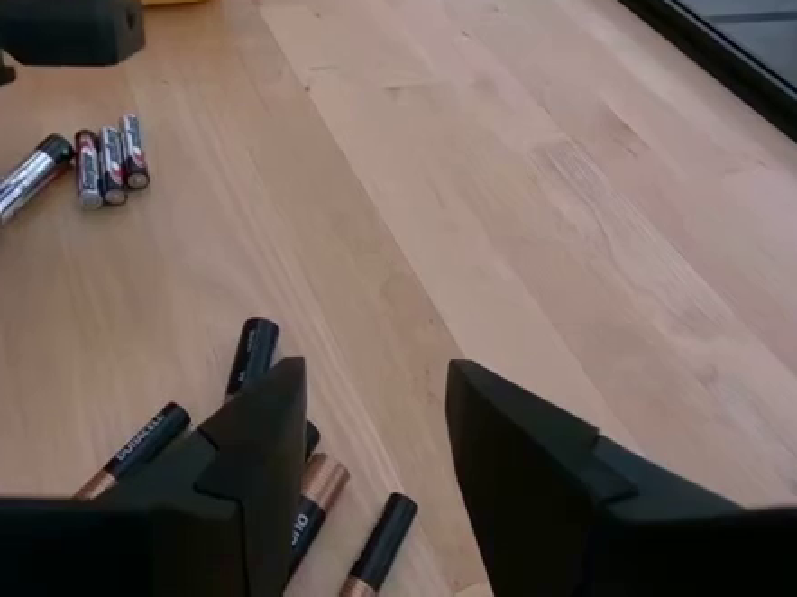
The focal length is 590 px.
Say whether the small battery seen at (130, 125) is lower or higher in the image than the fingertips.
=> Higher
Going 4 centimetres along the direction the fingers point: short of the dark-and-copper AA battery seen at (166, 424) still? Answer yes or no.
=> Yes
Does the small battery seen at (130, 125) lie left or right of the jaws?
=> Left
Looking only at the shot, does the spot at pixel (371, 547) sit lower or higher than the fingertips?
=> Lower
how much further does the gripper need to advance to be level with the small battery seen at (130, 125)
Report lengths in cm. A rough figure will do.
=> 19 centimetres
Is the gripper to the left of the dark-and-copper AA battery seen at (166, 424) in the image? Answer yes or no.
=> No
